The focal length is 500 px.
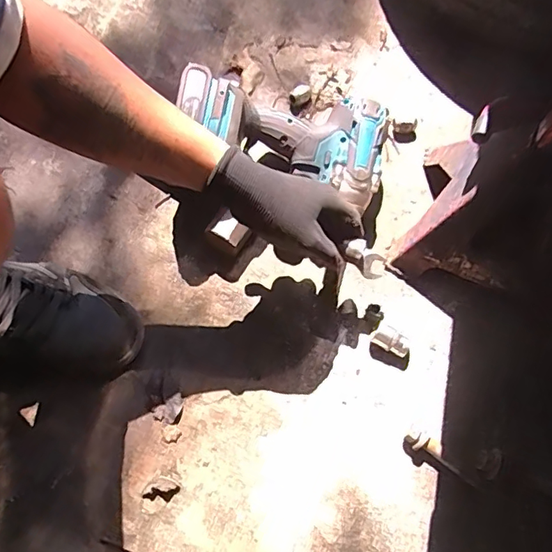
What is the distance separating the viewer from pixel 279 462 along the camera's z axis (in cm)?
49.8

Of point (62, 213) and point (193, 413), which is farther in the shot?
point (62, 213)

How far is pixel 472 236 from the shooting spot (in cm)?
53.8

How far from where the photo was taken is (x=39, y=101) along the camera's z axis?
37.1cm

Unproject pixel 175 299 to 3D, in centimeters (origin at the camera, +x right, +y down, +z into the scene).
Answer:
(-11.5, 2.8, 55.8)

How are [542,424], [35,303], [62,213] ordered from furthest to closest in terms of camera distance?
[62,213]
[542,424]
[35,303]

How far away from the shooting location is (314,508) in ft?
1.582

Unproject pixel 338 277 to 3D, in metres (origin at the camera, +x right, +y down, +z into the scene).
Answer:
(0.068, 0.004, 0.566)

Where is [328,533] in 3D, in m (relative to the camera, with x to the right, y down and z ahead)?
(0.050, 0.250, 0.473)

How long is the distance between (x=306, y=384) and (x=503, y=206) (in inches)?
10.31

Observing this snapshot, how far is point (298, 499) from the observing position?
48.5 cm

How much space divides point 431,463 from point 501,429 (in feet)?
0.312

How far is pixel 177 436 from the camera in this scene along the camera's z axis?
1.634 feet

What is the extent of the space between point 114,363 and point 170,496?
0.472 ft

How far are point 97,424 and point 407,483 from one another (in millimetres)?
318

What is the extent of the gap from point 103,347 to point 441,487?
36.4cm

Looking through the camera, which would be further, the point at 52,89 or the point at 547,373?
the point at 547,373

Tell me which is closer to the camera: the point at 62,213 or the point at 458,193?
the point at 458,193

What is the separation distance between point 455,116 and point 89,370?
53.8 cm

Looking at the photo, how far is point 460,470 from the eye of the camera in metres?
0.491

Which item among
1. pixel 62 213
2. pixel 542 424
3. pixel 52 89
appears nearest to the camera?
pixel 52 89

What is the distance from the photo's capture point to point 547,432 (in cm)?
52.0

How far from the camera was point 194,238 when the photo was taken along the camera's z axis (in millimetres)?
587
